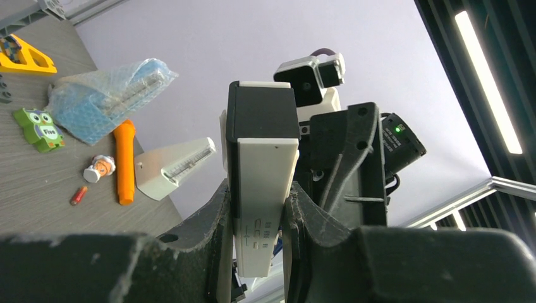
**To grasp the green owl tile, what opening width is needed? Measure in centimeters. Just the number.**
4.9

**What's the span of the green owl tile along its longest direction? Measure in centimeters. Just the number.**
6.9

